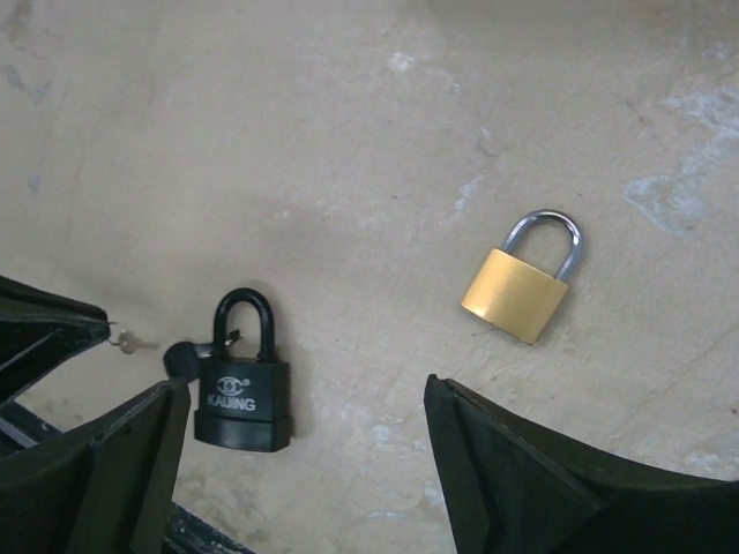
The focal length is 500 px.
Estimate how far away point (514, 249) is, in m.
0.23
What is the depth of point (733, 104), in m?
0.19
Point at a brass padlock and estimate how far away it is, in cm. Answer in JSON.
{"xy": [522, 282], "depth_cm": 21.9}
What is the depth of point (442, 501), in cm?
24.9
